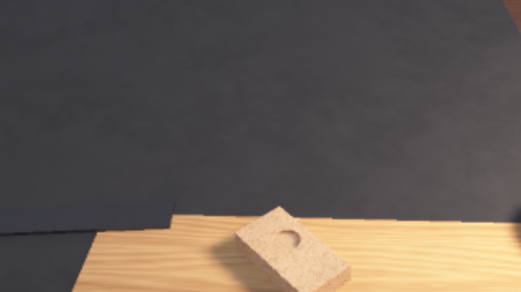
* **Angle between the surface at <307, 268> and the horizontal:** 0 deg
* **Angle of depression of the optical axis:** 38 deg
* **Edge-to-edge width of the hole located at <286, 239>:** 1.0 inches
